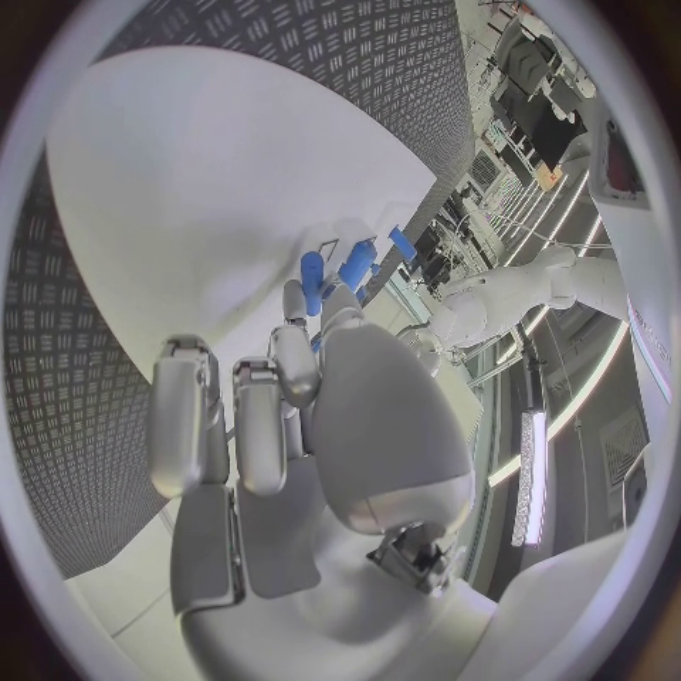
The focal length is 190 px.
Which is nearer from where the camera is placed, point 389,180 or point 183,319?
point 183,319

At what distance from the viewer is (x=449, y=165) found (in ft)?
0.819

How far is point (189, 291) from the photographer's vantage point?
72mm

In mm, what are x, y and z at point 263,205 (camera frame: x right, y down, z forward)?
(-32, -48, 75)

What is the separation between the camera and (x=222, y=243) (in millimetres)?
71

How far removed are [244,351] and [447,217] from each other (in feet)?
2.648

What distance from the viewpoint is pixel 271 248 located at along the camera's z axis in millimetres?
100

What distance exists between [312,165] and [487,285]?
398 millimetres

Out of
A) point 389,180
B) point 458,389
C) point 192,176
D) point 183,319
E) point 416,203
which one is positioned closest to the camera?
point 192,176

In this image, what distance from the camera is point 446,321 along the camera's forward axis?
33.6cm

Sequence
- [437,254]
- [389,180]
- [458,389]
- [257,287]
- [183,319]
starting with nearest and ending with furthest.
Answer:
[183,319]
[257,287]
[389,180]
[458,389]
[437,254]

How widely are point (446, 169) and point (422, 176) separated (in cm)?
12.8

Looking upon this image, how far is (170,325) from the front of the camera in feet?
0.241

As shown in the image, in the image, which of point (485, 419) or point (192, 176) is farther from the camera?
point (485, 419)

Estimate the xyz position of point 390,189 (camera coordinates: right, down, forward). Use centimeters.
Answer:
(5.4, -11.5, 15.8)

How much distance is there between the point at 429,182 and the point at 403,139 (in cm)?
15.3

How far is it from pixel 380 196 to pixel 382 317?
3.567 ft

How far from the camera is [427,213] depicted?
1.284 feet

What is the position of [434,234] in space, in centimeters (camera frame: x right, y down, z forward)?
(88.3, -73.4, 145.8)

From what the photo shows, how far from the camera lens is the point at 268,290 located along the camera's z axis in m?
0.126

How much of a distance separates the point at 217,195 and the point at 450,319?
38.5 centimetres

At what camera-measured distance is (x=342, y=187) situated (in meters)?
0.108
